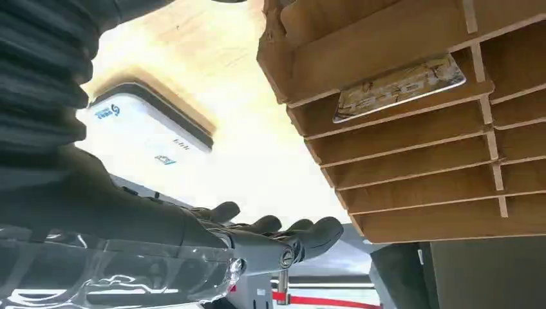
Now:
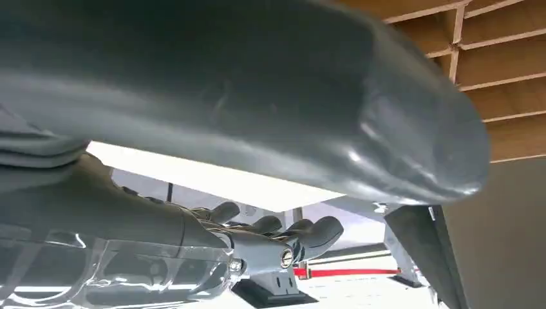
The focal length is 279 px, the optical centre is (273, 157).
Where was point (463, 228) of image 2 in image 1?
[455, 289]
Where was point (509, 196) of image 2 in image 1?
[510, 259]
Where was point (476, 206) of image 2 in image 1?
[472, 265]
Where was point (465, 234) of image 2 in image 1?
[457, 296]
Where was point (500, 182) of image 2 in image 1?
[501, 241]
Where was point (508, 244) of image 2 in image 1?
out of view
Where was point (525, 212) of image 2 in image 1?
[527, 282]
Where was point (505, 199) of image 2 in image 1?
[505, 262]
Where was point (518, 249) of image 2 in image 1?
out of view
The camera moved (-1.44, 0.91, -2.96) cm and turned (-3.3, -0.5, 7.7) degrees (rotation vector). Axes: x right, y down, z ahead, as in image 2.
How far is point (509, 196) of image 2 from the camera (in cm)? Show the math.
Match in image 1: (510, 259)
Lens distortion: small
Corrected for the turn = (510, 259) rotated by (3.3, 0.5, -7.7) degrees = (521, 210)
Disparity in y = 210 − 196 = 14 px
Pixels from centre = 210 − 157 = 53 px
Depth = (focal length × move down − pixels from centre × move ahead) ÷ disparity = (279 × 0.91 − 53 × (-2.96)) ÷ 14 = (253.89 − (-156.88)) ÷ 14 = 410.77 ÷ 14 = 29.3 cm
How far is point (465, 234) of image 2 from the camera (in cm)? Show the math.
Match in image 1: (457, 296)
Lens distortion: small
Corrected for the turn = (457, 296) rotated by (3.3, 0.5, -7.7) degrees = (472, 252)
Disparity in y = 252 − 234 = 18 px
Pixels from centre = 252 − 157 = 95 px
Depth = (focal length × move down − pixels from centre × move ahead) ÷ disparity = (279 × 0.91 − 95 × (-2.96)) ÷ 18 = (253.89 − (-281.2)) ÷ 18 = 535.09 ÷ 18 = 29.7 cm
